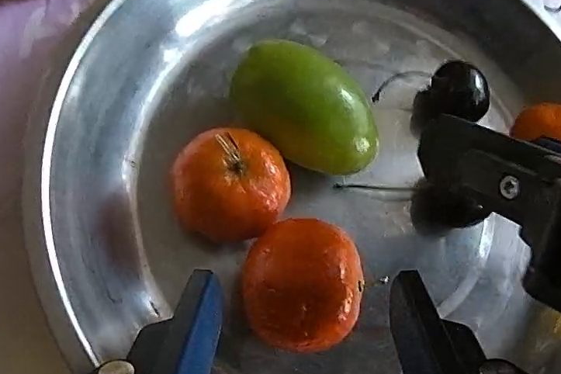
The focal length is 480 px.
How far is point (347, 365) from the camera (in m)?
0.156
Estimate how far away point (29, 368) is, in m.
0.130
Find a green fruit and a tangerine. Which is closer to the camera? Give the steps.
Green fruit: at (289, 92), depth ≈ 15.2 cm
Tangerine: at (302, 281), depth ≈ 12.7 cm
Comparison: 12.7 < 15.2
Closer: tangerine
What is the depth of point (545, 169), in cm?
9.8
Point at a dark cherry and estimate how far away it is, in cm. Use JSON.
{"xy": [457, 88], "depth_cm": 18.5}
